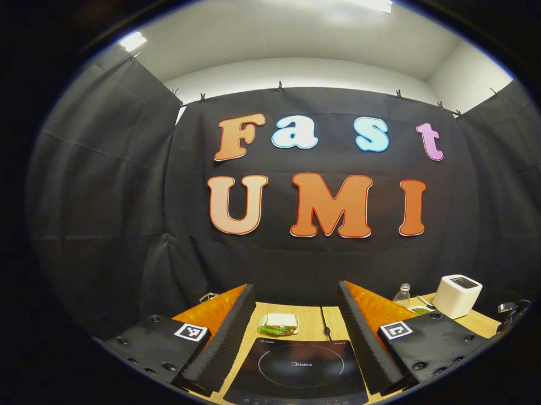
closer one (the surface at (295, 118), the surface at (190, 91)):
The surface at (295, 118)
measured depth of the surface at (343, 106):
0.82 meters
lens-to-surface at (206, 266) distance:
0.85 meters
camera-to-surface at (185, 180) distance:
0.92 meters
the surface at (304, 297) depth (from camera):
0.72 meters
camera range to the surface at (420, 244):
0.60 meters
